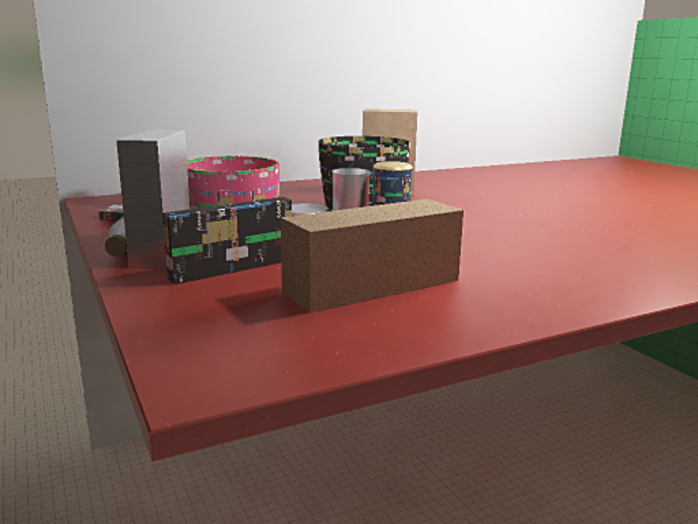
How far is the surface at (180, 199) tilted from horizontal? 90°.
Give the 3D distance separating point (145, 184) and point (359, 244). 32.2 cm.
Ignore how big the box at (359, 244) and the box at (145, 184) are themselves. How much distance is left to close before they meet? 19.7 cm.
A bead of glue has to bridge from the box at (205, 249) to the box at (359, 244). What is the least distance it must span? 10.9 cm.
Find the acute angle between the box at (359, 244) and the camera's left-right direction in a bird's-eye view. 32°.
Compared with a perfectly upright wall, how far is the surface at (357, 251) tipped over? 0°.
